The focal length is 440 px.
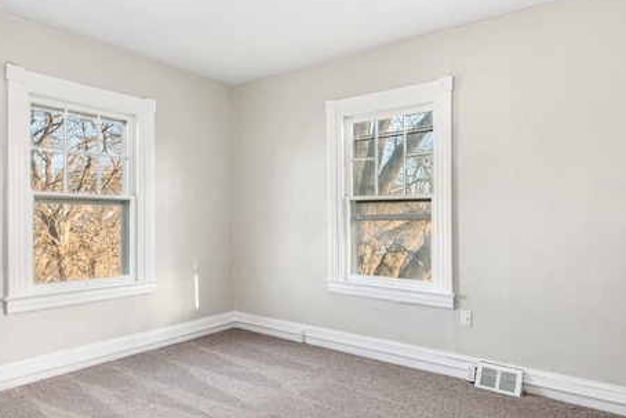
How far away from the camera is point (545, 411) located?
268 cm

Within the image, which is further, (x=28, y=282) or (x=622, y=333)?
(x=28, y=282)

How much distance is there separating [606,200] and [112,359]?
3.77 metres

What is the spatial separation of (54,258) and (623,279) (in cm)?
389

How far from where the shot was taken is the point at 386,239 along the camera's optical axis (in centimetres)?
377

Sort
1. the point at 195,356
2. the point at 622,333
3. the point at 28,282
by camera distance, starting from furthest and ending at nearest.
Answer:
1. the point at 195,356
2. the point at 28,282
3. the point at 622,333

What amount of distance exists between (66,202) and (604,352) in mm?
3884

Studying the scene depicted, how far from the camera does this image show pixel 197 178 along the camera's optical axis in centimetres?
434

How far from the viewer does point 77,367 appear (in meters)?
3.39

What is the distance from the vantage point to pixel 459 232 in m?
3.29

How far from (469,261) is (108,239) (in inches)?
115

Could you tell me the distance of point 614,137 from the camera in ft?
8.84

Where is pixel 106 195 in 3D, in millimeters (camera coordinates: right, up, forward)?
(-1709, 114, 3663)

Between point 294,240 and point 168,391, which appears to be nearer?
point 168,391

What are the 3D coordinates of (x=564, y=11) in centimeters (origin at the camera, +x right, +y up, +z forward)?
(163, 128, 286)

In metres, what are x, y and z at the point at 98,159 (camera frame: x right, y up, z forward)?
(-1.77, 0.41, 3.64)

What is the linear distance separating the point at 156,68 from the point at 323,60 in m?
1.51

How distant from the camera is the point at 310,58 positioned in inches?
156

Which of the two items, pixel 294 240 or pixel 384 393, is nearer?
pixel 384 393

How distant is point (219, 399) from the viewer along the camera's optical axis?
9.39 feet

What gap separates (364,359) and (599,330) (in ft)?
5.59

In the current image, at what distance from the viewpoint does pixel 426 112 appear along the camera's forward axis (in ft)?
11.5

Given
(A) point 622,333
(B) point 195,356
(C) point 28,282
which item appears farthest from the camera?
(B) point 195,356
